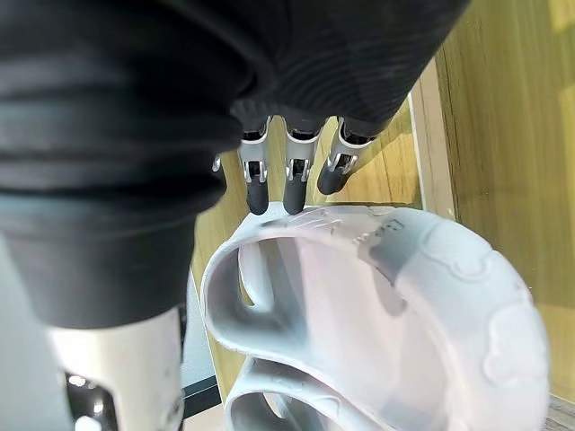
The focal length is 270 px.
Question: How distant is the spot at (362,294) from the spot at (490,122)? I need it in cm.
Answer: 15.7 centimeters

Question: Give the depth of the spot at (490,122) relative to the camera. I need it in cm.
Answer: 18.7 centimeters

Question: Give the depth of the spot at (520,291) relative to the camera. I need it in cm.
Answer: 9.5 centimeters

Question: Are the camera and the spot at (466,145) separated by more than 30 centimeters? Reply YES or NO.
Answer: NO

